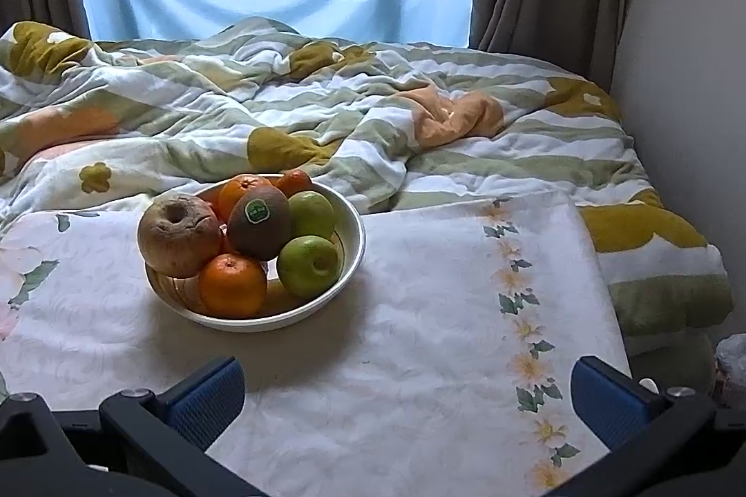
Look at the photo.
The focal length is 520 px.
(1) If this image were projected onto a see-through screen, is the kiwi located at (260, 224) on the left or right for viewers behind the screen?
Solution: right
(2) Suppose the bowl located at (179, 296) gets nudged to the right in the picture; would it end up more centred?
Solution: yes
